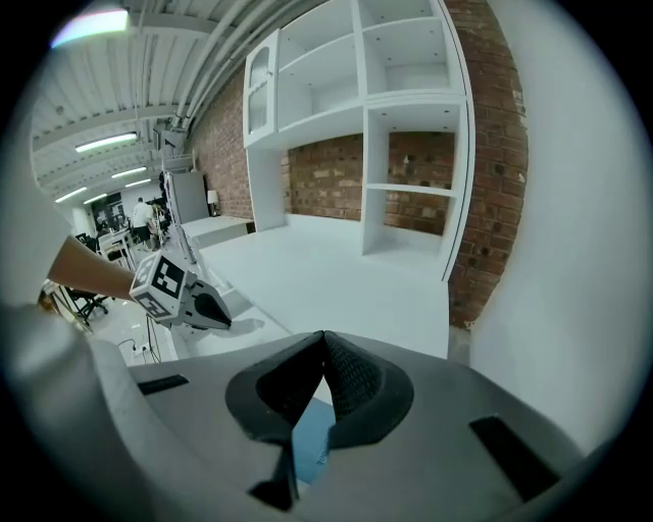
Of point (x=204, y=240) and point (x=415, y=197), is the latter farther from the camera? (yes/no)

No.

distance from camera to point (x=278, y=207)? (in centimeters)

100.8

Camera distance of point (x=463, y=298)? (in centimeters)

61.5

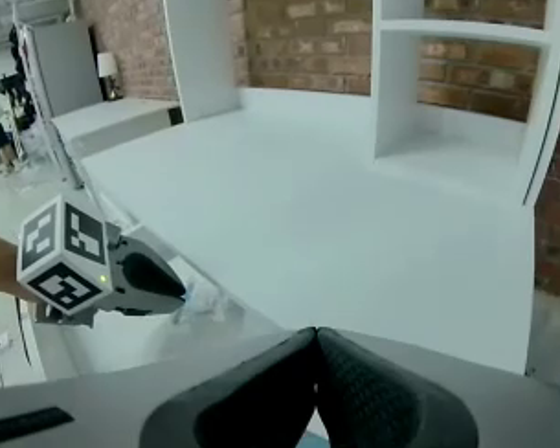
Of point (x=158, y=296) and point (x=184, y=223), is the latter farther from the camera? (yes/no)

Yes.

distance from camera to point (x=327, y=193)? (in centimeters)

43.5

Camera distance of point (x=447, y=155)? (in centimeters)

48.4

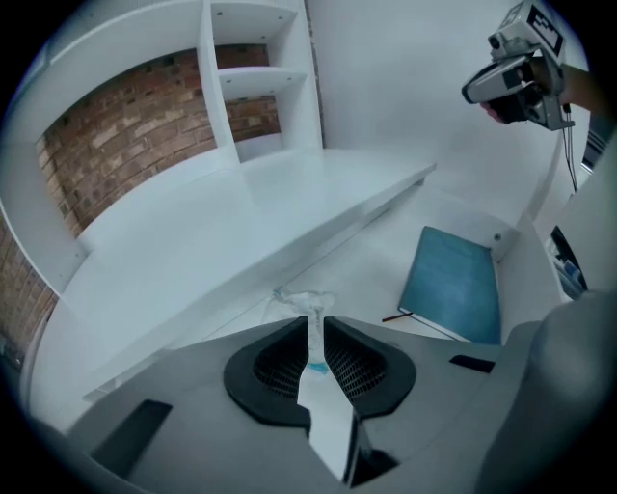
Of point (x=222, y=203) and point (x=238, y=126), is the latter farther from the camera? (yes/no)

Yes.

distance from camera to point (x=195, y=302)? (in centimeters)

7.3

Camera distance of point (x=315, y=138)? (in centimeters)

41.9

